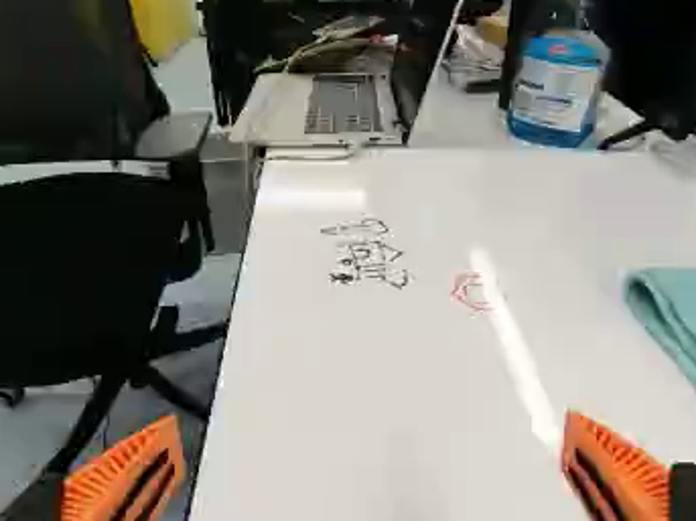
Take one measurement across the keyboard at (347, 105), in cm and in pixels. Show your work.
Actual span ≈ 9.9 cm
Edges: (309, 105), (378, 105)
Span in the image = 378 - 309 = 69 px
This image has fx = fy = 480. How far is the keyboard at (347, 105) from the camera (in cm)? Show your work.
Depth = focal length * actual span / span in the image = 480 * 9.9 / 69 = 68.9 cm
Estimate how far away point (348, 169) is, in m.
0.555
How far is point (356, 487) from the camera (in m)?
0.241
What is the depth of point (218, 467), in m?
0.248
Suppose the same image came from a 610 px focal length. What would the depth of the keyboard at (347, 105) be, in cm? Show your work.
Depth = focal length * actual span / span in the image = 610 * 9.9 / 69 = 87.5 cm
